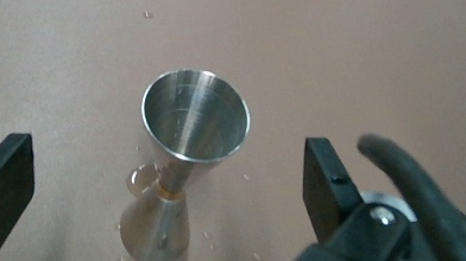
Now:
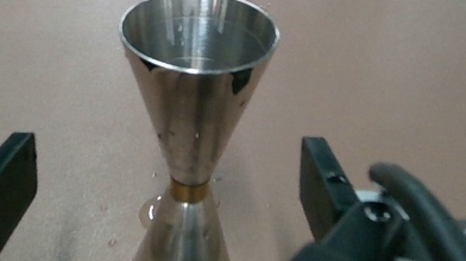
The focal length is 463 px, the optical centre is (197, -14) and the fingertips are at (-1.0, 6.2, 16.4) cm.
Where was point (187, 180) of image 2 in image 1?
[169, 189]
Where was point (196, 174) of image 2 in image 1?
[177, 189]
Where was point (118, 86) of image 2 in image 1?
[112, 62]
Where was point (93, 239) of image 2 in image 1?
[89, 199]
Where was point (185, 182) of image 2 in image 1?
[168, 189]
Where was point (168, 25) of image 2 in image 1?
[171, 90]
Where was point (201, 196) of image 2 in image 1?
[178, 197]
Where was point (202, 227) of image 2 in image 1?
[176, 213]
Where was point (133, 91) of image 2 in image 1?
[124, 69]
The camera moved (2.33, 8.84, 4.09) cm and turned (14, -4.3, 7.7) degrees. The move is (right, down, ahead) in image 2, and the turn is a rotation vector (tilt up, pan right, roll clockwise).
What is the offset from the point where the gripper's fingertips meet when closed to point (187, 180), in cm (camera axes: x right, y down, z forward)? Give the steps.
In image 1: (169, 189)
Lens distortion: small
With the camera's turn undone = (169, 189) rotated by (-14, 4.3, -7.7) degrees = (242, 343)
Disparity in y = 343 − 180 = 163 px
Pixels from centre = 343 − (-14) = 357 px
Depth = (focal length × move down − pixels from centre × move ahead) / disparity = (463 × 8.84 − 357 × 4.09) / 163 = (4092.92 − 1460.13) / 163 = 2632.79 / 163 = 16.2 cm
Right of the camera = (x − centre x) × depth / focal length = (187 − 197) × 16.2 / 463 = -0.3 cm
Down from the camera = (y − centre y) × depth / focal length = (180 − (-14)) × 16.2 / 463 = 6.8 cm
Offset = (right, down, depth) − fingertips = (-0.3, 6.8, 16.2) − (-1.0, 6.2, 16.4) = (0.7, 0.6, -0.2) cm
Would the fingertips close on that exact spot? yes
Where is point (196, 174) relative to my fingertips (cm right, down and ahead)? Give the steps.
In image 1: (177, 189)
Lens distortion: small
With the camera's turn undone = (177, 189) rotated by (-14, 4.3, -7.7) degrees = (252, 342)
Disparity in y = 342 − 174 = 168 px
Pixels from centre = 342 − (-14) = 356 px
Depth = (focal length × move down − pixels from centre × move ahead) / disparity = (463 × 8.84 − 356 × 4.09) / 168 = (4092.92 − 1456.04) / 168 = 2636.88 / 168 = 15.7 cm
Right of the camera = (x − centre x) × depth / focal length = (196 − 197) × 15.7 / 463 = 0.0 cm
Down from the camera = (y − centre y) × depth / focal length = (174 − (-14)) × 15.7 / 463 = 6.4 cm
Offset = (right, down, depth) − fingertips = (0.0, 6.4, 15.7) − (-1.0, 6.2, 16.4) = (1.0, 0.2, -0.7) cm
Would the fingertips close on that exact spot? yes
